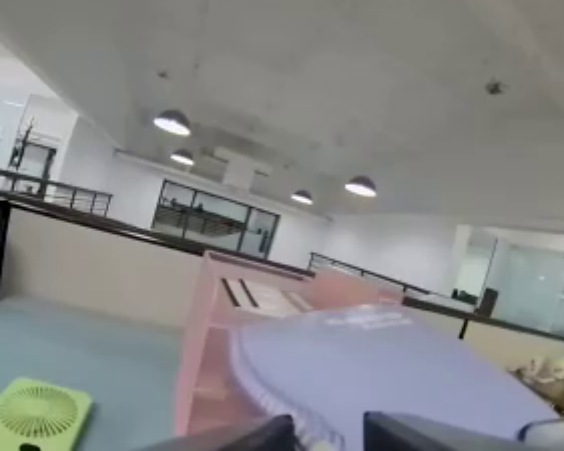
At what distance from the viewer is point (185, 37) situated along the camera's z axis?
3.889m

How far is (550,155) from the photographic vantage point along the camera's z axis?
9.381 feet

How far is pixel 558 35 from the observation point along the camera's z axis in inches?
74.27

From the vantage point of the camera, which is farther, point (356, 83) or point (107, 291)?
point (356, 83)

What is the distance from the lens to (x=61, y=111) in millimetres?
4381

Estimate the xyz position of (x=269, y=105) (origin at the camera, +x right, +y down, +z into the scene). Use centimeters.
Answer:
(-23.5, -214.8, 530.5)

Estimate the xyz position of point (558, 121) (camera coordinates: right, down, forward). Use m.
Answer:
(3.420, -1.462, 2.864)

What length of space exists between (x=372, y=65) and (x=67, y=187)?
4.914 metres

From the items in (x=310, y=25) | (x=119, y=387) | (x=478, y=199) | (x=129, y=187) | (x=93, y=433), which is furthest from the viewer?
(x=129, y=187)

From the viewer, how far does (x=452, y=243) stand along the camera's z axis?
171.76 inches

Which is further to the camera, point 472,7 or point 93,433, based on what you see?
point 472,7

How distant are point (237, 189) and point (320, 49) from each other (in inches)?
152.37

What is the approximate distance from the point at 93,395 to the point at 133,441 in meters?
0.132

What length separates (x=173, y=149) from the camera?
6.601 meters

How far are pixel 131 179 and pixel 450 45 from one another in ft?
20.684

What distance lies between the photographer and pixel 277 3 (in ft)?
10.036

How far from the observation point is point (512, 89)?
2.879m

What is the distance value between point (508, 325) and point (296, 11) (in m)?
3.661

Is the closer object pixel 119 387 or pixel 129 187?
pixel 119 387

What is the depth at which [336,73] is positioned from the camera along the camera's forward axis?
13.098 feet

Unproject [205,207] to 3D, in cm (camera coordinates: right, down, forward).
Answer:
(-171.9, -42.3, 682.3)

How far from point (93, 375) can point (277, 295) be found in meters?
0.395

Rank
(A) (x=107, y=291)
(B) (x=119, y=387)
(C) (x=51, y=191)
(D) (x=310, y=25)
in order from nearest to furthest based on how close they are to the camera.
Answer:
(B) (x=119, y=387), (A) (x=107, y=291), (D) (x=310, y=25), (C) (x=51, y=191)
